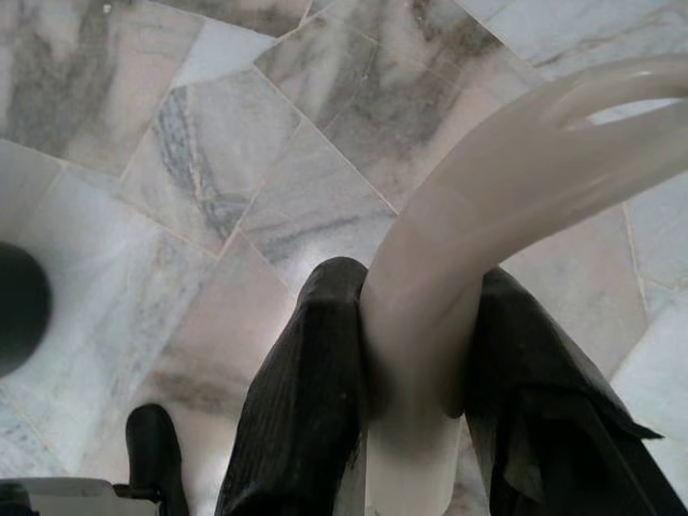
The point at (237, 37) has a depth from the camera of 74.2 centimetres.
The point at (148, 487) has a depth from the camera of 58.7 centimetres.
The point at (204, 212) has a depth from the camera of 70.2 centimetres.
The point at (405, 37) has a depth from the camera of 72.2 centimetres.
